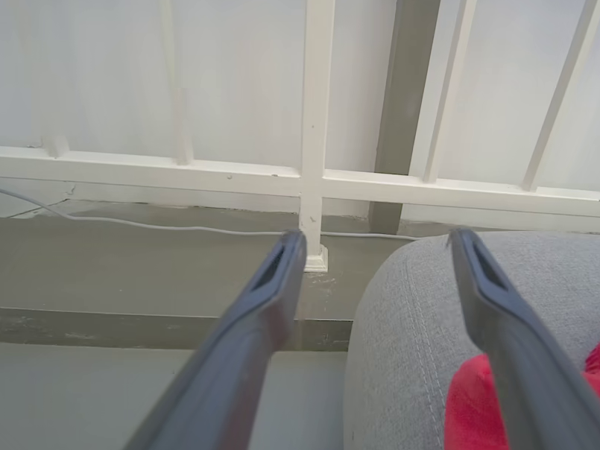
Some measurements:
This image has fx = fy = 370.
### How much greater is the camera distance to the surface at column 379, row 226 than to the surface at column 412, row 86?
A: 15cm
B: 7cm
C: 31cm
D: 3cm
A

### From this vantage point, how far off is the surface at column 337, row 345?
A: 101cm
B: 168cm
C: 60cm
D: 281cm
C

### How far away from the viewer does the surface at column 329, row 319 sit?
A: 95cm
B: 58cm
B

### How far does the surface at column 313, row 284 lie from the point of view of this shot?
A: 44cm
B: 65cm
B

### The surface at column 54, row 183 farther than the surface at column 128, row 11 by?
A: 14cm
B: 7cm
A

